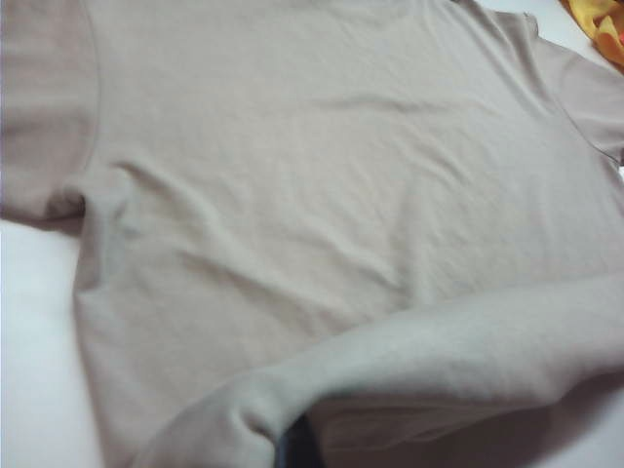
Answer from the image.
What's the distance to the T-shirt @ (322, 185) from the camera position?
Approximately 30.4 centimetres
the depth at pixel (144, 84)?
Approximately 28.2 centimetres
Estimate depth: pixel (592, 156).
Approximately 47.8 centimetres
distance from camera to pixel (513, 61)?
Approximately 50.6 centimetres
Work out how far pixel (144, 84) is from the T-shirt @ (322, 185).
Approximately 13.0 centimetres
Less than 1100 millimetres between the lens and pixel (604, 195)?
Yes
